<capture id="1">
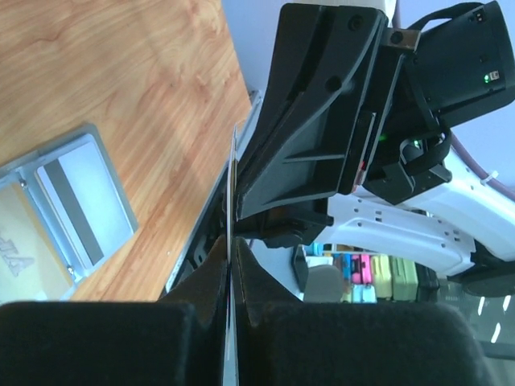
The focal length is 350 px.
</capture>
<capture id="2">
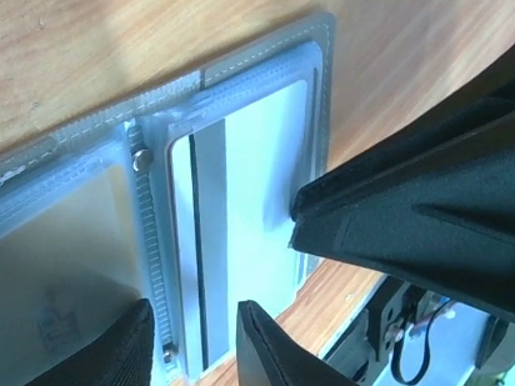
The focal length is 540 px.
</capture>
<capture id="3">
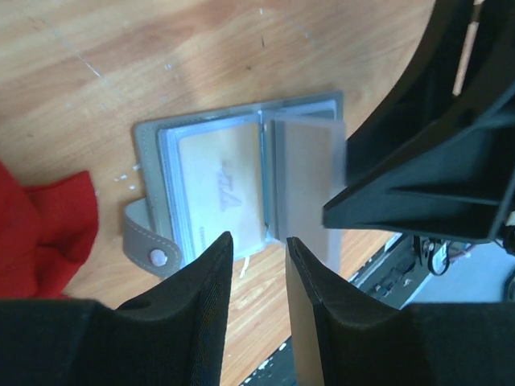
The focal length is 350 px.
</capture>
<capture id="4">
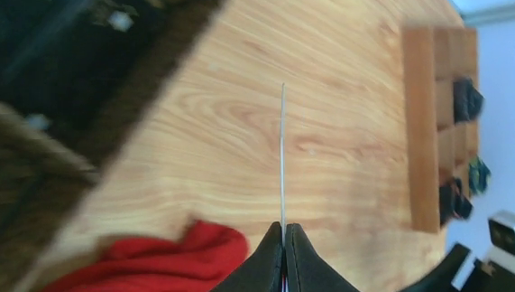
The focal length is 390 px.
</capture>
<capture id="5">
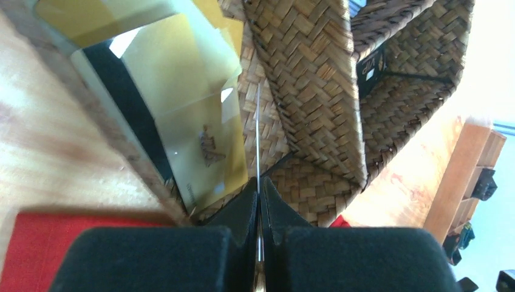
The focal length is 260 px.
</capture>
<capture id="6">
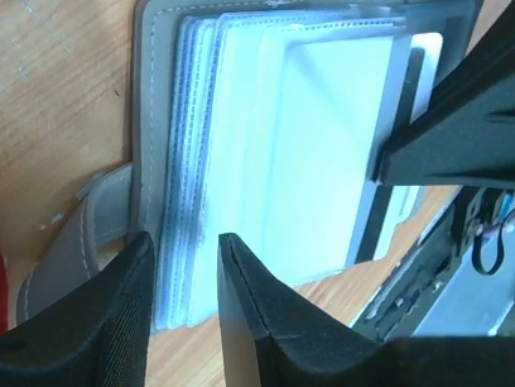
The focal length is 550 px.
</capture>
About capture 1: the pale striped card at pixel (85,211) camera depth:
25.5 centimeters
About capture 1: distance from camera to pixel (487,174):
36.9 centimeters
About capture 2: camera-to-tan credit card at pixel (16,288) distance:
10.4 centimeters
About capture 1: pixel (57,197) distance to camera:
23.3 centimeters
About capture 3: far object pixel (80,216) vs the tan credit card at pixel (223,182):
the tan credit card at pixel (223,182)
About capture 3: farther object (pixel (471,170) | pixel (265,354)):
pixel (265,354)
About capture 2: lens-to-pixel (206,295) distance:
15.8 centimeters
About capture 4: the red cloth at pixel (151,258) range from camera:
27.7 centimeters
